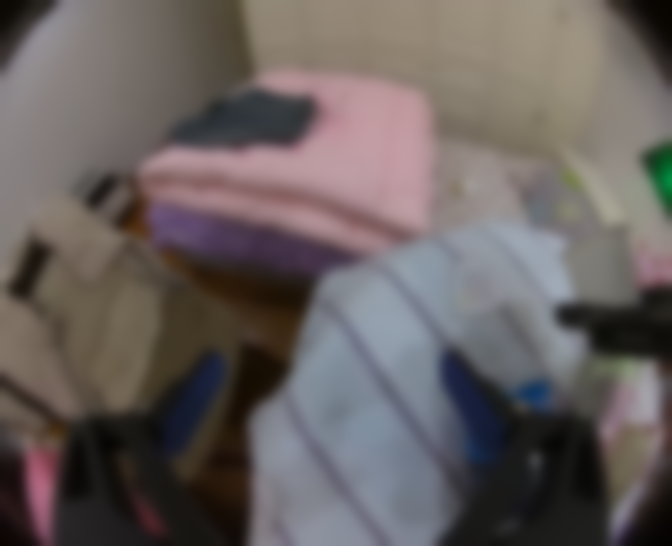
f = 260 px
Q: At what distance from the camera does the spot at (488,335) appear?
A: 0.185 m
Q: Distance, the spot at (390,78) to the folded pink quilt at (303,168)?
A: 1.270 m
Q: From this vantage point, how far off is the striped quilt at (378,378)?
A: 0.177 m
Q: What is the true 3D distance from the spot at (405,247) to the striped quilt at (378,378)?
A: 0.138 m
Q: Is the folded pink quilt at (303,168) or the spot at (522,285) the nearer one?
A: the spot at (522,285)
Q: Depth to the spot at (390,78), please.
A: 1.254 m
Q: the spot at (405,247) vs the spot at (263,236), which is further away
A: the spot at (263,236)
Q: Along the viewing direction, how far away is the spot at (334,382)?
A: 0.179 m
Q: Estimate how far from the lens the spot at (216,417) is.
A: 0.418 m
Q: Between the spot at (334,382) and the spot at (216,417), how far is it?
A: 0.386 m
